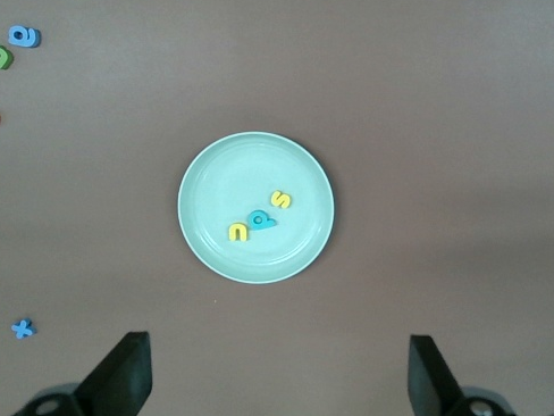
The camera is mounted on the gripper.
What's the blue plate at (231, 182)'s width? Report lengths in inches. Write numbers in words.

eight inches

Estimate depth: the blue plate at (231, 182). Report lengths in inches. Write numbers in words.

twenty-three inches

